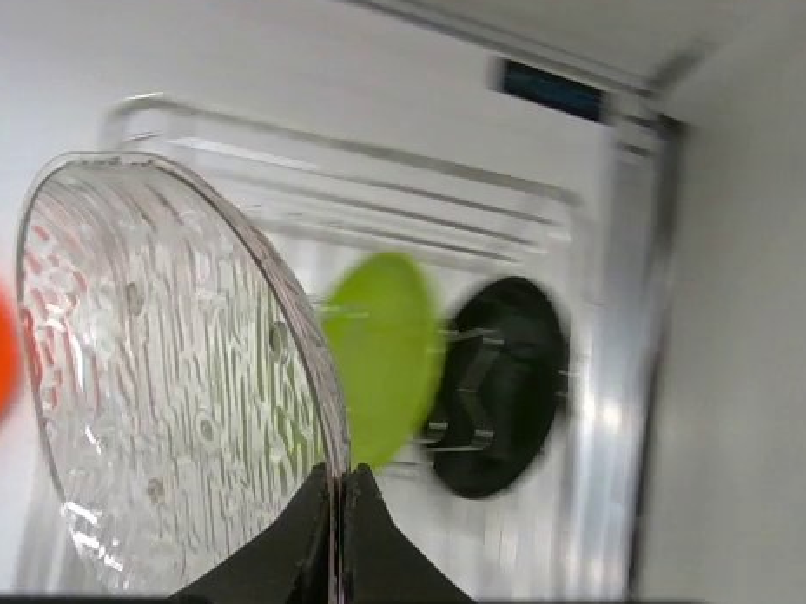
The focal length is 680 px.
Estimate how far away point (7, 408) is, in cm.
45.9
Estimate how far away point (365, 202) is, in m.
0.530
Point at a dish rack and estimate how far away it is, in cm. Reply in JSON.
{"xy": [334, 202], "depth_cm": 52.5}
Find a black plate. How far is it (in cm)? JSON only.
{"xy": [501, 400], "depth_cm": 43.9}
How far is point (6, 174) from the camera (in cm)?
47.9
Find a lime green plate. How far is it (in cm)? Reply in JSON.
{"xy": [381, 323], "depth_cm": 43.1}
